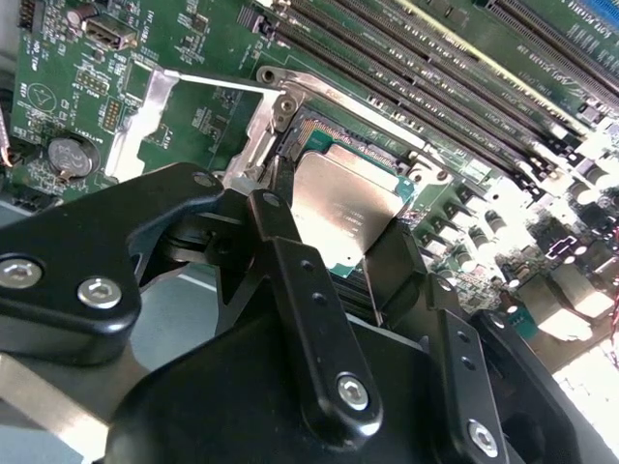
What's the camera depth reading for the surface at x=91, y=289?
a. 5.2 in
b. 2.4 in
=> b
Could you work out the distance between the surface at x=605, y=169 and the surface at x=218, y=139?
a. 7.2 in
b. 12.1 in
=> a
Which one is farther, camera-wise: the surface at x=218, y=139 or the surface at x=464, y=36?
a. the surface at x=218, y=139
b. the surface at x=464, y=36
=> a
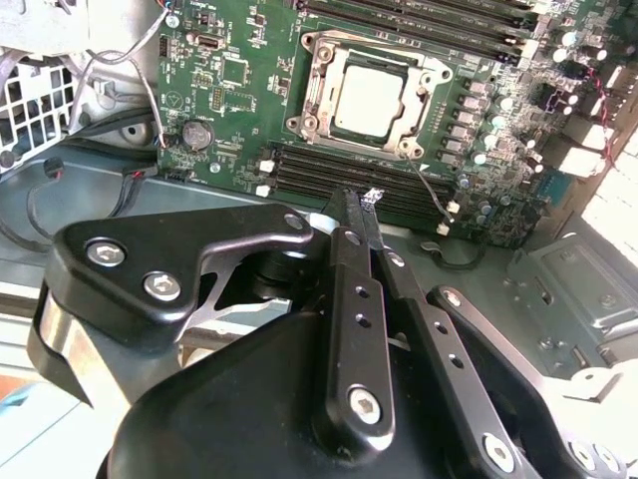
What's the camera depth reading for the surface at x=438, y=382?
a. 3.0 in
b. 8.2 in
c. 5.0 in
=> a
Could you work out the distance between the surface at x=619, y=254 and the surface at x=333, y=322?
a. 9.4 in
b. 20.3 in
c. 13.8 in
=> a
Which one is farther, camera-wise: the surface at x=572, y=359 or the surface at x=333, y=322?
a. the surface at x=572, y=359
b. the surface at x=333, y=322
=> a
